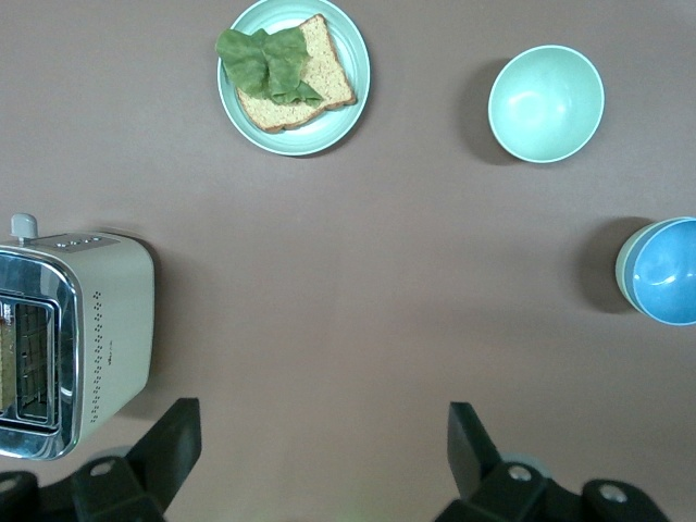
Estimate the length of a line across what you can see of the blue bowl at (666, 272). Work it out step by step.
Real size: about 12.0 cm
Edge pixels: (655, 223), (655, 320)
Size in pixels = 320 - 223 = 97 px
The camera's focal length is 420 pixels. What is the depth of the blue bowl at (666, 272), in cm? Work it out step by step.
Distance = focal length * real size / size in pixels = 420 * 12.0 / 97 = 52.0 cm
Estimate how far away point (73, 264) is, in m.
0.459
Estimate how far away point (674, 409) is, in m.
0.603
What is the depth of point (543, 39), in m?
0.536
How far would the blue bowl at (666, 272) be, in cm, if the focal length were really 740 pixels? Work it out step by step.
Distance = focal length * real size / size in pixels = 740 * 12.0 / 97 = 91.5 cm
